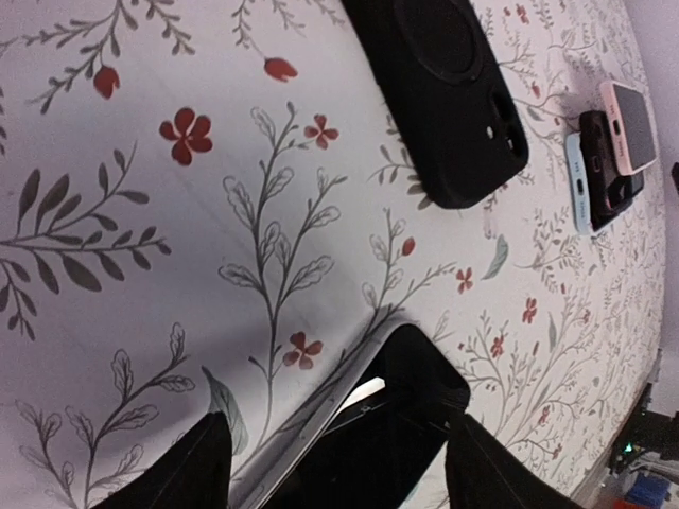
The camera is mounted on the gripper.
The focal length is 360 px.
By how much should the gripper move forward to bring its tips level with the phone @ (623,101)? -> 17.4 centimeters forward.
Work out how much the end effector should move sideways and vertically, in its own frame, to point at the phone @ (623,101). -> The gripper should go 22.3 centimeters to the right and 10.4 centimeters up.
